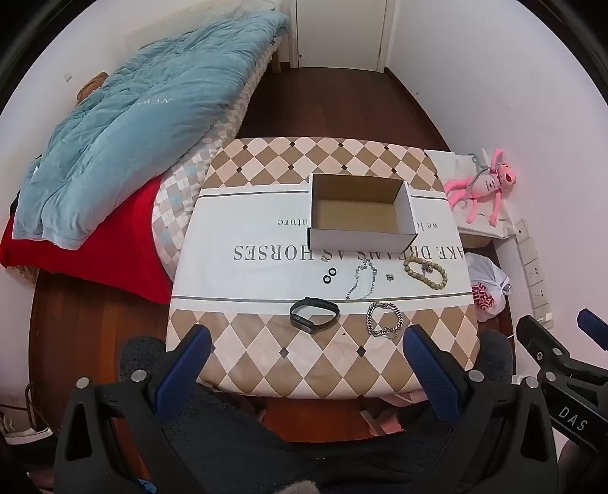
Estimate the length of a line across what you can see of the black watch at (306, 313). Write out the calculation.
Physical span ≈ 7.3 cm
Edges: (290, 309), (334, 321)
Apparent span = sqrt((334 - 290)^2 + (321 - 309)^2) = 46 px
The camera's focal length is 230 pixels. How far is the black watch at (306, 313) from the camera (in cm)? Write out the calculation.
Distance from the camera = focal length * physical span / apparent span = 230 * 7.3 / 46 = 36.5 cm
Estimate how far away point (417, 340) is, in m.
0.09
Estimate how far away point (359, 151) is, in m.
0.53
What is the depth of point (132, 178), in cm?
36.9
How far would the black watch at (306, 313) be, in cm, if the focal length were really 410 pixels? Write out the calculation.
Distance from the camera = focal length * physical span / apparent span = 410 * 7.3 / 46 = 65.1 cm
